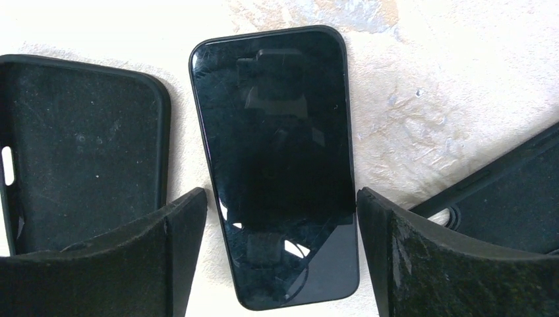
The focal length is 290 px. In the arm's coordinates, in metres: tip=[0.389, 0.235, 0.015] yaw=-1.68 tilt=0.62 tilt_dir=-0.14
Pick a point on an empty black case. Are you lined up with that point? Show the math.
Empty black case: pixel (78, 152)
Spot straight below the gripper: (281, 192)
Offset right in the image ≈ -0.100 m
Offset up in the image ≈ 0.021 m
Image right, in the arm's axes = (cos(yaw), sin(yaw)) = (cos(-1.68), sin(-1.68)) = (-0.109, -0.994)
Image up, in the arm's axes = (-sin(yaw), cos(yaw)) = (0.994, -0.109)
Move = offset right × image right + offset up × image up = -0.100 × (-0.109, -0.994) + 0.021 × (0.994, -0.109) = (0.032, 0.097) m
Goal = tip + move = (0.389, 0.235) + (0.032, 0.097) = (0.421, 0.332) m
Length of the move = √(0.032² + 0.097²) = 0.102 m
Lined up (within 0.02 m)? 0.102 ≥ 0.02, so no
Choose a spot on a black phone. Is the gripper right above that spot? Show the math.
Black phone: pixel (277, 165)
Spot straight below the gripper: (281, 192)
Offset right in the image ≈ -0.002 m
Offset up in the image ≈ 0.015 m
Image right, in the arm's axes = (cos(yaw), sin(yaw)) = (cos(-1.68), sin(-1.68)) = (-0.109, -0.994)
Image up, in the arm's axes = (-sin(yaw), cos(yaw)) = (0.994, -0.109)
Move = offset right × image right + offset up × image up = -0.002 × (-0.109, -0.994) + 0.015 × (0.994, -0.109) = (0.015, 0.000) m
Goal = tip + move = (0.389, 0.235) + (0.015, 0.000) = (0.404, 0.235) m
Length of the move = √(0.015² + 0.000²) = 0.015 m
Lined up (within 0.02 m)? 0.015 < 0.02, so yes
